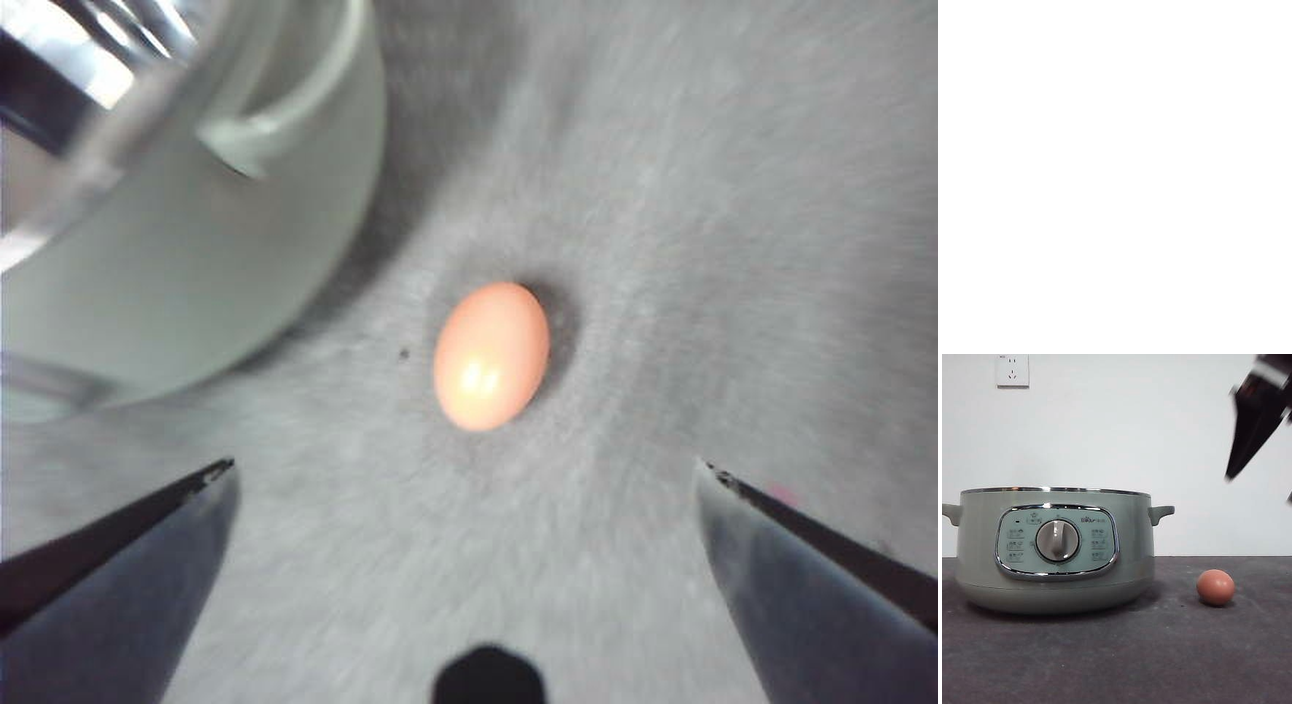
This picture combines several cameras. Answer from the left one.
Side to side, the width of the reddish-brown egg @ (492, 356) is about four centimetres.
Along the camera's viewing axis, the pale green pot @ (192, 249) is twenty-one centimetres out.
